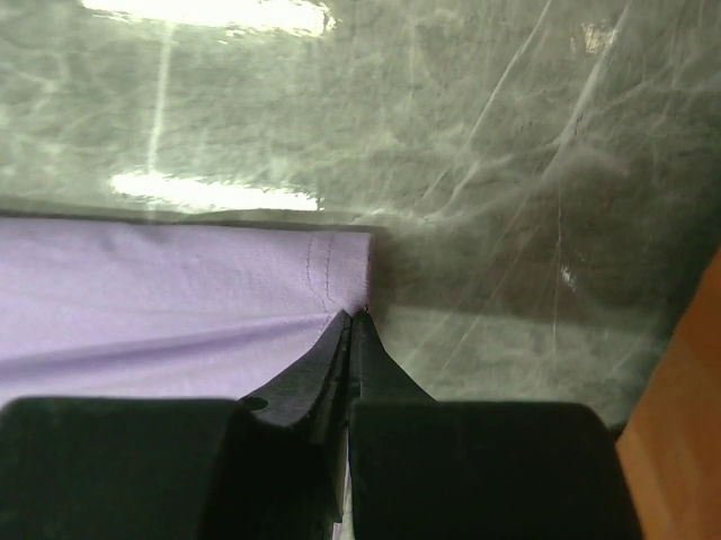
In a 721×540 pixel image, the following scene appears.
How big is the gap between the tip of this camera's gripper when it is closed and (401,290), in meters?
0.02

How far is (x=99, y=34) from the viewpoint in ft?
0.43

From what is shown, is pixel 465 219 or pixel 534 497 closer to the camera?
pixel 534 497

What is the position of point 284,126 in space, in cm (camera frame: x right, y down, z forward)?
(-2.6, -4.3, 13.5)

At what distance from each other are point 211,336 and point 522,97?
14.2cm

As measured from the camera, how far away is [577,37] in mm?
113

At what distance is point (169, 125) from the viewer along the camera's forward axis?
141 millimetres

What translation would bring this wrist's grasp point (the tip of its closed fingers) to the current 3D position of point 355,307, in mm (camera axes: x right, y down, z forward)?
(0, -4, 11)

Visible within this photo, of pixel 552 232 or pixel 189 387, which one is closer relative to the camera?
pixel 552 232

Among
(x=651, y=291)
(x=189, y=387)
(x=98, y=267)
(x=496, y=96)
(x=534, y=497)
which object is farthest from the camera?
(x=189, y=387)

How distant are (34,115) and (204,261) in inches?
2.85

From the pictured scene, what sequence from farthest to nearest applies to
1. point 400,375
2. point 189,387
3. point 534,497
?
point 189,387 → point 400,375 → point 534,497

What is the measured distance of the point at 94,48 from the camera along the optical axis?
0.13 metres

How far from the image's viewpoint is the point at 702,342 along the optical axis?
109 mm

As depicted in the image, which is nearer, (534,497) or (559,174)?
(534,497)

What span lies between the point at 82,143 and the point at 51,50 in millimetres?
28

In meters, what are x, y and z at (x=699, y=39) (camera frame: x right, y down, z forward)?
(0.082, -0.057, 0.109)

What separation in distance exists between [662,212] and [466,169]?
0.06 metres

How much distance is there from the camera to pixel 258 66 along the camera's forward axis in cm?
12.8

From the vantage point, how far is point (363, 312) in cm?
14.8

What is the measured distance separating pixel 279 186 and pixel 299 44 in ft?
0.14

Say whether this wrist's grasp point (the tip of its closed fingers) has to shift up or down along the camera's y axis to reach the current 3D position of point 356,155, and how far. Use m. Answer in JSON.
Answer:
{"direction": "up", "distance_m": 0.053}

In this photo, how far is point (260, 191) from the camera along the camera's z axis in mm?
147

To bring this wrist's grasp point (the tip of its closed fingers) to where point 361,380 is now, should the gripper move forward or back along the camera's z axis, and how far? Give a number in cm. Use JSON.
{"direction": "back", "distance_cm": 6.0}

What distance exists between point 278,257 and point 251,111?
49 millimetres

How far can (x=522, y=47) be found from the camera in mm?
116

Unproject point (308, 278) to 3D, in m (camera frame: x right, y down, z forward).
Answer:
(-0.022, 0.004, 0.158)
